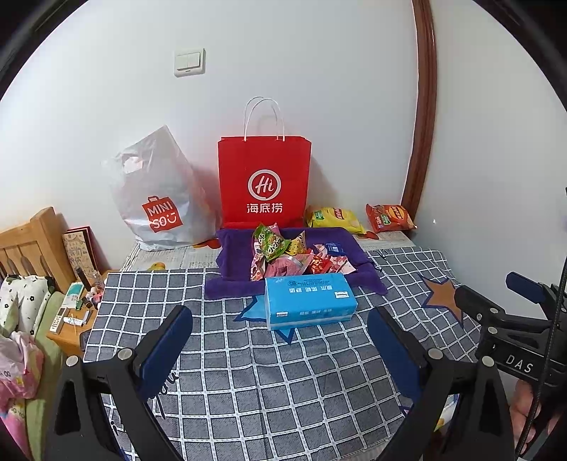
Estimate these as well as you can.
The blue tissue box is roughly 9.3 cm across.
A straight line from the shallow purple cloth tray at <235, 256> to the white plastic bag at <158, 197> would be 23.8 cm long.
The blue tissue box appears at a camera distance of 35.5 cm.
